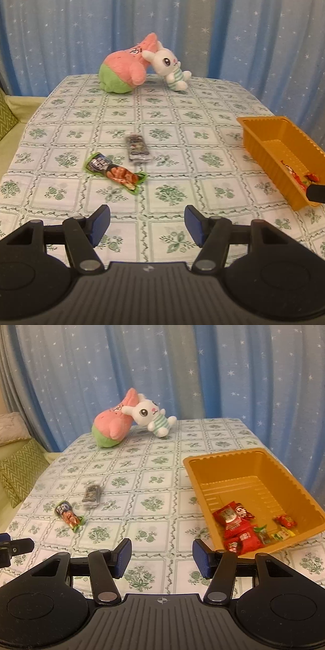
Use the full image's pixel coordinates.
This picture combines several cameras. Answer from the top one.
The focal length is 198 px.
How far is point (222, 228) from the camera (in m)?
0.09
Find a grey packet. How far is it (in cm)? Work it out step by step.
Location: (139, 150)
Opposite edges: (127, 150), (147, 146)
Apparent size = sqrt((147 - 127)**2 + (150 - 146)**2) = 20 px
True size ~ 3.9 cm
Depth = focal length * true size / apparent size = 198 * 3.9 / 20 = 38.6 cm
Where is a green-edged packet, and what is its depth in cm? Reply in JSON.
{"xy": [116, 174], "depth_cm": 32.6}
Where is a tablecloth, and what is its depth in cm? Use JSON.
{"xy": [180, 121], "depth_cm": 49.4}
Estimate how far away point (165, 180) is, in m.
0.35
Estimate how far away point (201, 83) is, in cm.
74.0
